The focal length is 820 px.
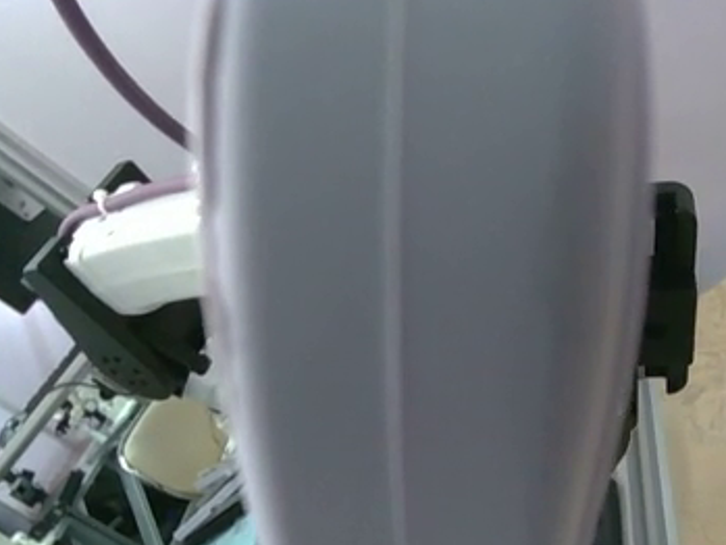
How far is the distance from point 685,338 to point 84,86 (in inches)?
28.04

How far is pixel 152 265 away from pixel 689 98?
1.602 ft

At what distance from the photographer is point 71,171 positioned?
871 millimetres

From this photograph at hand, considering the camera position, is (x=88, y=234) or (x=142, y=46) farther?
(x=142, y=46)

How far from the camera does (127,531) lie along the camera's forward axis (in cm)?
360.2

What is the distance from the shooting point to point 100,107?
0.820 m

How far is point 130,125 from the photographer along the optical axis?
0.824 meters

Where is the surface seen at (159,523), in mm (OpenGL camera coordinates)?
(-893, -1105, -3587)

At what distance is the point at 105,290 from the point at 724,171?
21.35 inches

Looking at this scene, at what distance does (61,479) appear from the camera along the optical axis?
3568 millimetres

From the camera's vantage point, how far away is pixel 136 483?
3.645 m

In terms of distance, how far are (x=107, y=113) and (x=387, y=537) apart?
82.9 centimetres

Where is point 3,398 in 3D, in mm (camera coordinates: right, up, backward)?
(-1634, -581, -3826)

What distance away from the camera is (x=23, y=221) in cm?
92.7

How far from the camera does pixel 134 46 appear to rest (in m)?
0.775

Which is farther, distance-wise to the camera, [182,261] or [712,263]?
[712,263]

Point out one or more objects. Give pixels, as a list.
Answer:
- case (419,269)

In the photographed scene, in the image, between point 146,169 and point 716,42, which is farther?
point 146,169
